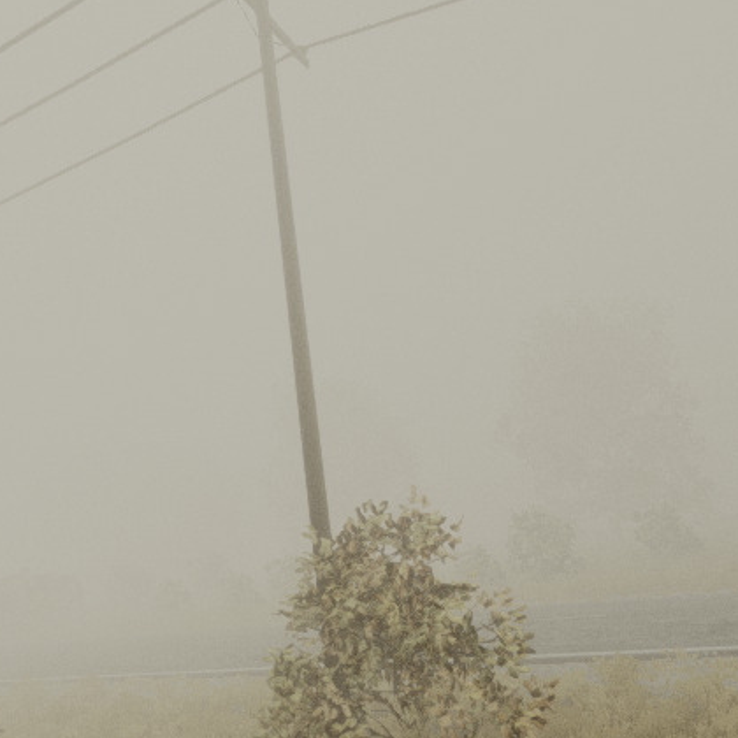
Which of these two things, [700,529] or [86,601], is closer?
[700,529]

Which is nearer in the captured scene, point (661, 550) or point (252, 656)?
point (252, 656)

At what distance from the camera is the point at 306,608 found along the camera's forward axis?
7386mm

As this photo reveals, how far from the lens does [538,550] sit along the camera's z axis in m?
25.4

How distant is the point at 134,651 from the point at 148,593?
25695 millimetres

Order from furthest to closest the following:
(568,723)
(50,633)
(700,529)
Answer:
(700,529), (50,633), (568,723)

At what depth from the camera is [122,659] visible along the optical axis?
17.8 meters

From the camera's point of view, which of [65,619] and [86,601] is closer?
[65,619]

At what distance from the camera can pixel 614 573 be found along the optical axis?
23.1 m

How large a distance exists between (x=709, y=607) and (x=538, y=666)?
5.74 metres

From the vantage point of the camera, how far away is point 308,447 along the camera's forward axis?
25.4ft

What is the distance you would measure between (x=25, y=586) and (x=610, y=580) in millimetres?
31922

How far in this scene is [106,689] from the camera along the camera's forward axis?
47.4ft

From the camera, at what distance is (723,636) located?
10911 mm

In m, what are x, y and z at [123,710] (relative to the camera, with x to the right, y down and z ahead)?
(-4.77, 6.74, 10.67)

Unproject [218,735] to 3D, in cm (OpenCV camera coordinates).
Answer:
(-258, 636, 929)

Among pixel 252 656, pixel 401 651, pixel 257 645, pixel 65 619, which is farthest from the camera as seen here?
pixel 65 619
